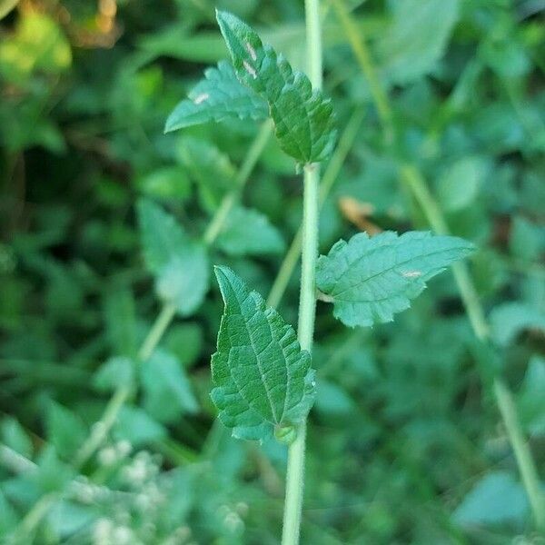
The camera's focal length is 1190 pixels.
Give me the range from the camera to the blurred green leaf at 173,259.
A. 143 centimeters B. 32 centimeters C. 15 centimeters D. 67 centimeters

B

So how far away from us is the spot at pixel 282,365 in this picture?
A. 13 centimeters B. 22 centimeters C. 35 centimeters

B

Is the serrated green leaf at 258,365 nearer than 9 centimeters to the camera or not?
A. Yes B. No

B

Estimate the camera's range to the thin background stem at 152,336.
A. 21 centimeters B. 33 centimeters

B

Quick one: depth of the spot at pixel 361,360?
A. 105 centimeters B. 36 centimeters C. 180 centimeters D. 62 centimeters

B

